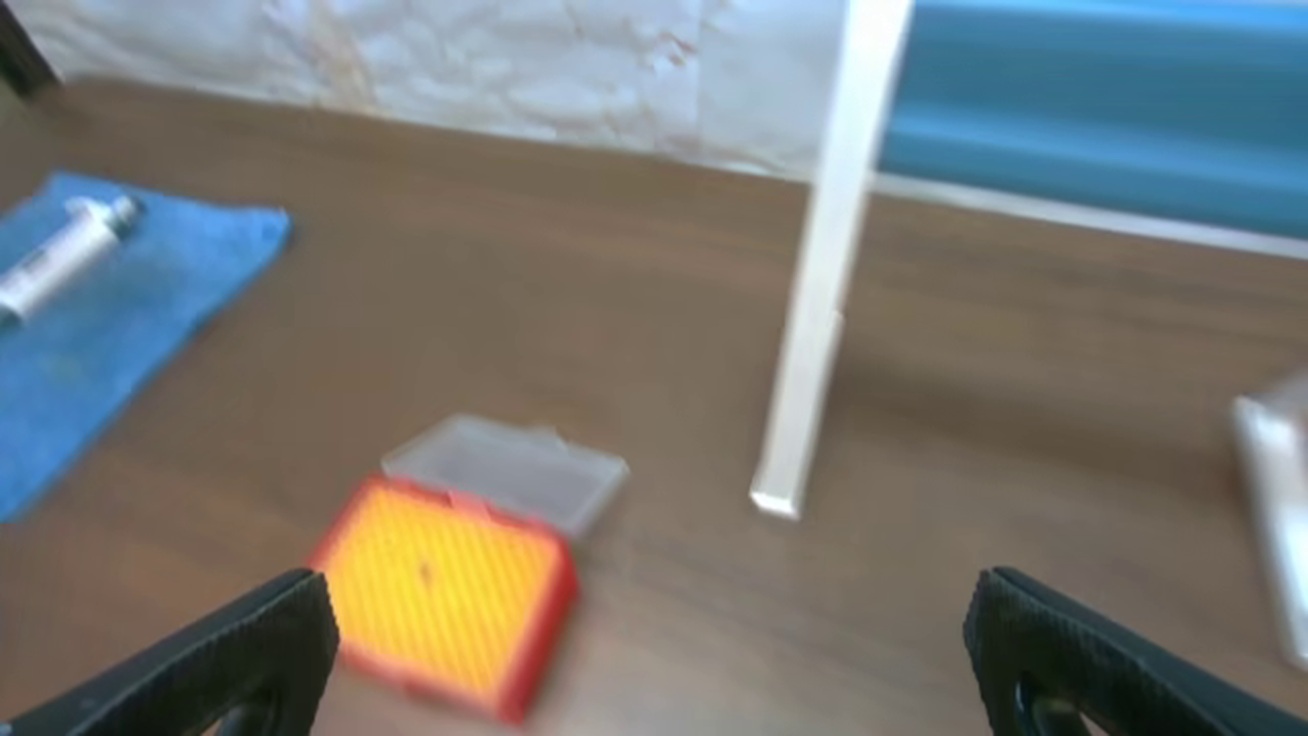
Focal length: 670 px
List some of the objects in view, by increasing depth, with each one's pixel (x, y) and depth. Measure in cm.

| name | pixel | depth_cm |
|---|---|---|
| white post | [875, 31] | 24.0 |
| red and yellow box | [442, 593] | 32.9 |
| silver metal object | [1272, 426] | 40.6 |
| clear plastic container | [536, 475] | 43.0 |
| blue cloth | [66, 373] | 50.6 |
| white tube | [95, 229] | 58.4 |

